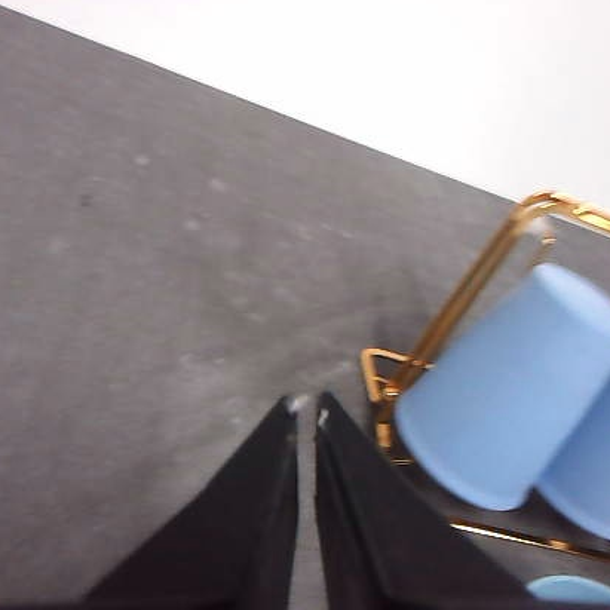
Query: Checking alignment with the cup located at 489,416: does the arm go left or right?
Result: To center on the cup located at 489,416, the arm must translate right.
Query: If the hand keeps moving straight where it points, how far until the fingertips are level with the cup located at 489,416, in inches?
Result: The remaining forward travel before the fingers are even with the cup located at 489,416 is 7.2 inches.
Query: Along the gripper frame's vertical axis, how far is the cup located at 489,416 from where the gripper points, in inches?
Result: The gripper's vertical error to the cup located at 489,416, expressed in its own frame, is 4.8 inches down.
